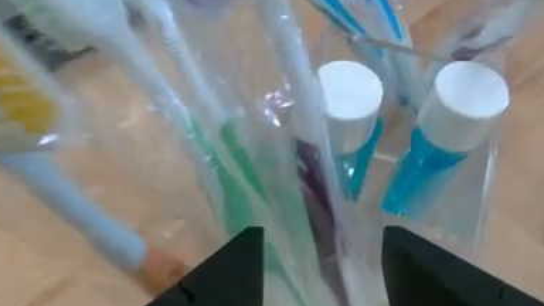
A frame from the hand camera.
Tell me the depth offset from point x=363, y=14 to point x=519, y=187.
4.0 cm.
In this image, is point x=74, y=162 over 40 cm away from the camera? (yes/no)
No.
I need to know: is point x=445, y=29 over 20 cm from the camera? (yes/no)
Yes.
